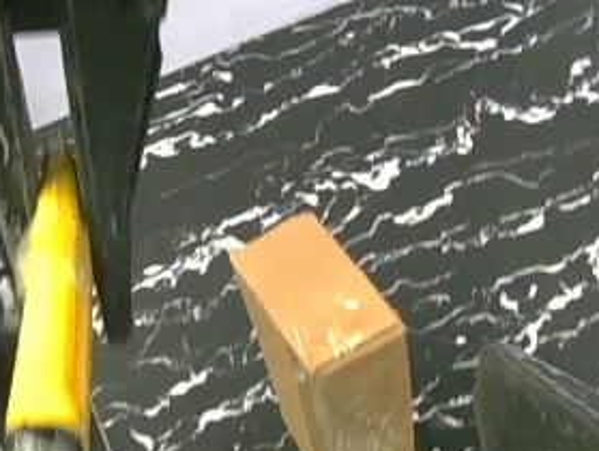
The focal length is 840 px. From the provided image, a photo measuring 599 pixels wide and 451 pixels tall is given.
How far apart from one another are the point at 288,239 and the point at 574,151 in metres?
0.361

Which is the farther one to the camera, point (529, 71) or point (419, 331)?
point (529, 71)

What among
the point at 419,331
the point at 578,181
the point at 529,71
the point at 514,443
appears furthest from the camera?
the point at 529,71

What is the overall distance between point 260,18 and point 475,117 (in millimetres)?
268

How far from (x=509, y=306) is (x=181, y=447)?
0.845 ft

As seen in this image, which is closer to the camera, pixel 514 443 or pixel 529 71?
pixel 514 443

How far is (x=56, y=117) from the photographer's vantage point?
0.831 metres

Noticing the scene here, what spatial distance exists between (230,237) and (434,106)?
0.226 meters

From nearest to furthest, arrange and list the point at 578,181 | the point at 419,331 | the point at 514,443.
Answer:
the point at 514,443 → the point at 419,331 → the point at 578,181

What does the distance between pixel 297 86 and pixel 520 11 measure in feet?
0.769

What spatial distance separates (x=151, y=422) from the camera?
592mm

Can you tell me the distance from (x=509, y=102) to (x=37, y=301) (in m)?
0.686

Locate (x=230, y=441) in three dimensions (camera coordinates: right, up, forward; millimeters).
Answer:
(-48, -149, 575)

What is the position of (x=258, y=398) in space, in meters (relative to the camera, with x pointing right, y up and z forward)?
(-0.030, -0.123, 0.595)

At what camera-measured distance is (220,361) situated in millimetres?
619

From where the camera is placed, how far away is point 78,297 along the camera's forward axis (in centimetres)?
13.3

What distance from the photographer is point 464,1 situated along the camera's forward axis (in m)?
0.867

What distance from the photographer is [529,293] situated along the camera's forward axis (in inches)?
24.75

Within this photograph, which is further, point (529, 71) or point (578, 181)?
point (529, 71)

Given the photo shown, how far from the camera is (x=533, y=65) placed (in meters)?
0.792

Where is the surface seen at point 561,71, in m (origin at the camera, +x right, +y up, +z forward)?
(0.236, 0.138, 0.782)

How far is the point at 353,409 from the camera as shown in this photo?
0.427 meters

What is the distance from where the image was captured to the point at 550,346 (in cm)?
59.8
